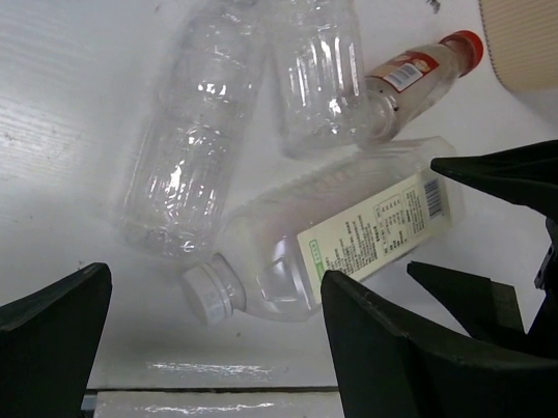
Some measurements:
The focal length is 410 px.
side shift to align with the red-capped bottle at (417, 67) (cm; positive means right)	15.5
estimated depth of the big white label at (369, 239) (cm)	27.9
the beige bin at (526, 27) offset left or right of the jaws (cm; positive means right)	29.1
TCP to the beige bin at (526, 27) along tool axis (cm)	32.3
approach-axis distance from fingertips to the red-capped bottle at (417, 67) (cm)	22.8
the big white label at (369, 239) L-R distance from jaws (cm; count right as positive)	10.1
